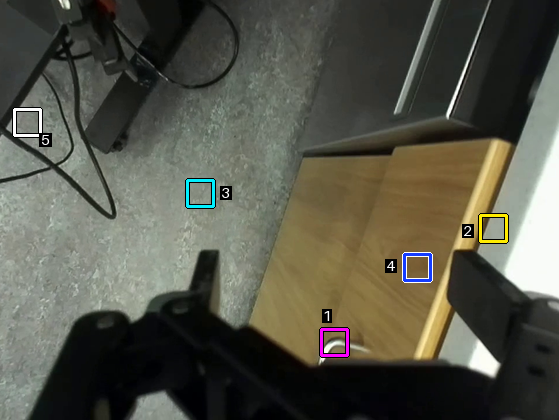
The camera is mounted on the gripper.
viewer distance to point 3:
1085 mm.
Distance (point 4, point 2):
69 mm.
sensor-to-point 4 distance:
322 mm.
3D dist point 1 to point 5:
977 mm.
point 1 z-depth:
361 mm.
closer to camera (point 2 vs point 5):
Point 2.
